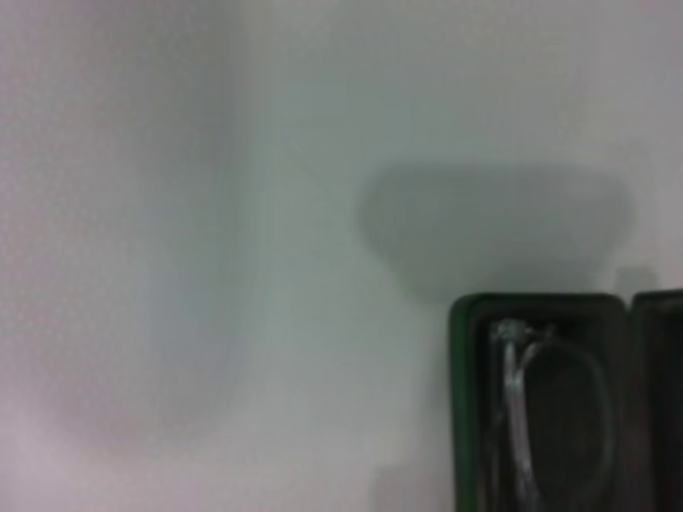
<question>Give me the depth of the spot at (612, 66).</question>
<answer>Approx. 25.8 cm</answer>
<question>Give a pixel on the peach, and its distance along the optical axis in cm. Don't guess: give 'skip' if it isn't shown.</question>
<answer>skip</answer>
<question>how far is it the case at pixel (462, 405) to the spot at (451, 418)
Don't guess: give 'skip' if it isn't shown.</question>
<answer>Approx. 0.7 cm</answer>
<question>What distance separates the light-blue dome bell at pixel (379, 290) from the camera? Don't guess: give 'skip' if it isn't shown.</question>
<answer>skip</answer>
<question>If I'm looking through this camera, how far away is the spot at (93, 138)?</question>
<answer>Approx. 20.3 cm</answer>
